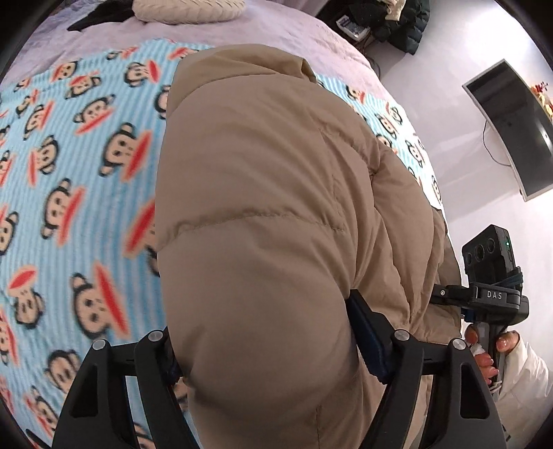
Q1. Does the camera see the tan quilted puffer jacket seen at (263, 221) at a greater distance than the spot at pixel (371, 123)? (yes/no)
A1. no

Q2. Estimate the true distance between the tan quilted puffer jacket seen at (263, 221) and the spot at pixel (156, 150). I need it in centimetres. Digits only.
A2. 21.8

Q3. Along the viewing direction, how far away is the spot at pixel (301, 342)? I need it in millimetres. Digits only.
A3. 80

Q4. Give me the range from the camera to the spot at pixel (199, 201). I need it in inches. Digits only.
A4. 3.7

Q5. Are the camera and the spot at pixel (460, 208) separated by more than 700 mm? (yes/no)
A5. yes

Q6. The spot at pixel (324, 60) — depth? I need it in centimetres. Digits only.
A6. 47.9

